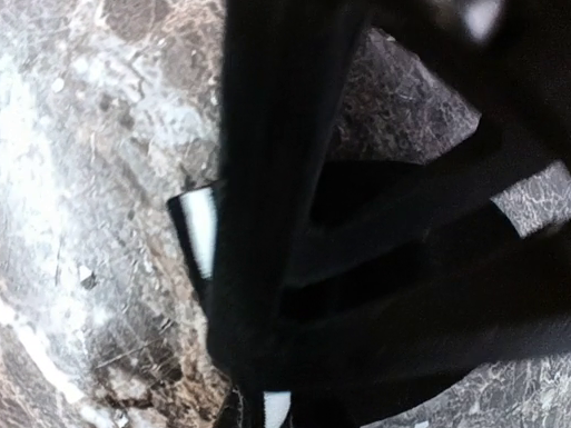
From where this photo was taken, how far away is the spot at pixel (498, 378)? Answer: Approximately 120 mm.
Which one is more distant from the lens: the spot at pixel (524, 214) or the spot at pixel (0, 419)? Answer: The spot at pixel (524, 214).
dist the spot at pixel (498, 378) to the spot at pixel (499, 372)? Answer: Approximately 2 mm.
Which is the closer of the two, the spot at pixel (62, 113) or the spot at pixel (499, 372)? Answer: The spot at pixel (62, 113).
